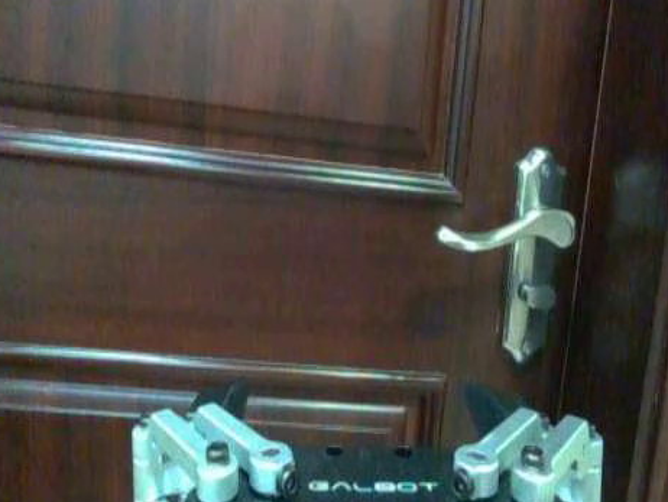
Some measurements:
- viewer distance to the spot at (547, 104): 41.3 centimeters
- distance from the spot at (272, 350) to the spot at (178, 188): 13.4 centimeters
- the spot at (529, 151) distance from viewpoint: 41.8 centimeters
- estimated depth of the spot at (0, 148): 37.9 centimeters
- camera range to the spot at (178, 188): 39.7 centimeters
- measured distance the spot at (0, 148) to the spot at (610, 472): 52.7 centimeters
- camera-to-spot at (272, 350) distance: 42.6 centimeters
